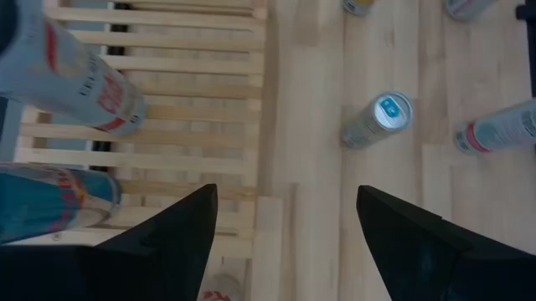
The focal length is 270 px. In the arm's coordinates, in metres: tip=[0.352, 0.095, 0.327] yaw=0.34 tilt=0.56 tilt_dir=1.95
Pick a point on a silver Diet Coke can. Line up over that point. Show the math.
Silver Diet Coke can: at (505, 130)
Where the gripper would land: (282, 208)
Gap right in the image ≈ 0.302 m
Gap up in the image ≈ 0.101 m
Image right, in the arm's axes = (cos(yaw), sin(yaw)) = (cos(0.34), sin(0.34)) = (0.943, 0.333)
Image up, in the arm's axes = (-sin(yaw), cos(yaw)) = (-0.333, 0.943)
Move = gap right * image right + gap up * image up = 0.302 * (0.943, 0.333) + 0.101 * (-0.333, 0.943) = (0.251, 0.196) m
Target = tip + move = (0.352, 0.095) + (0.251, 0.196) = (0.603, 0.291) m
Distance to move = sqrt(0.251^2 + 0.196^2) = 0.318 m
Already lined up (within 0.02 m)? 0.318 >= 0.02, so no
